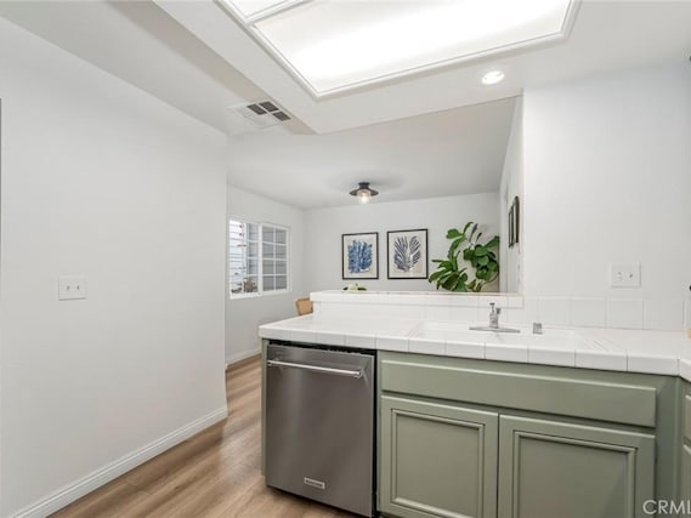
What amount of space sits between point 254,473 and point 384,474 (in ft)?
2.90

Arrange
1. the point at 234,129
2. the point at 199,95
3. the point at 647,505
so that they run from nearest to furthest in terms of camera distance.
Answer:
the point at 647,505 → the point at 199,95 → the point at 234,129

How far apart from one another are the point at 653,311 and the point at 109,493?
9.77ft

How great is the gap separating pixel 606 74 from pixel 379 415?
6.77ft

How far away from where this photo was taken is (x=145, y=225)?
2.12 meters

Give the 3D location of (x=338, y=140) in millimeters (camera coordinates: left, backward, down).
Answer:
(65, -2949, -1050)

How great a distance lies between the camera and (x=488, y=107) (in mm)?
2383

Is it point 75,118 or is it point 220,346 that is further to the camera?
point 220,346

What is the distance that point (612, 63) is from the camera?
1.66 metres

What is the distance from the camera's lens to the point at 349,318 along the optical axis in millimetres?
2151

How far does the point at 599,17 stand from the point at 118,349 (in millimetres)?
2874

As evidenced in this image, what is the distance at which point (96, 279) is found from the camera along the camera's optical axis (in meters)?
1.85

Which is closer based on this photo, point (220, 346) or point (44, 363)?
point (44, 363)

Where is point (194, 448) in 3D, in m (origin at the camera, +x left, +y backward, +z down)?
(1.02, -2.24, 1.28)

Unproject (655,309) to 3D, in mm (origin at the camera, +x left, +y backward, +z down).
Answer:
(-1529, -1669, 253)

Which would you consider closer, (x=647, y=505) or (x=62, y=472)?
(x=647, y=505)

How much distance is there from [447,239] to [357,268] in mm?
1571

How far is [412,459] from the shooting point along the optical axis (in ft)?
4.87

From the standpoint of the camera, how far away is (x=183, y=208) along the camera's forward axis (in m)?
2.40

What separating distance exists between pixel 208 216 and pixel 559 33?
2392 mm

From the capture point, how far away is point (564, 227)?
1809 millimetres

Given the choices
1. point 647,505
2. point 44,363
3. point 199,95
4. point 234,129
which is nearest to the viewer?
point 647,505

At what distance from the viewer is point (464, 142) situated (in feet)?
10.00
